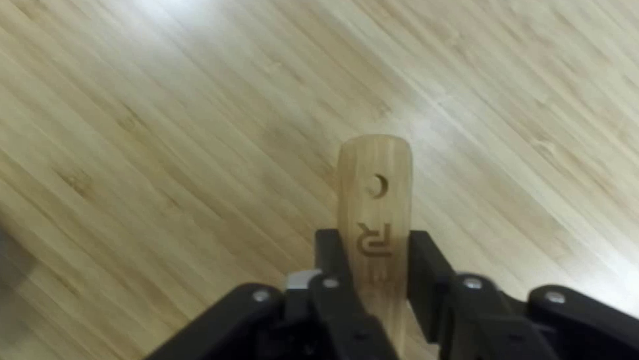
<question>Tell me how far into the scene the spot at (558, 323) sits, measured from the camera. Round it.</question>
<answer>12cm</answer>
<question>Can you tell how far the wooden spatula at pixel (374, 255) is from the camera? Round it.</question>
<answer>16cm</answer>
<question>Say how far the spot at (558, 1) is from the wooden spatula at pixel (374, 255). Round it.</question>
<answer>14cm</answer>
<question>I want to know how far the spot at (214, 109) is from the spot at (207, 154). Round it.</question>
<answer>2cm</answer>
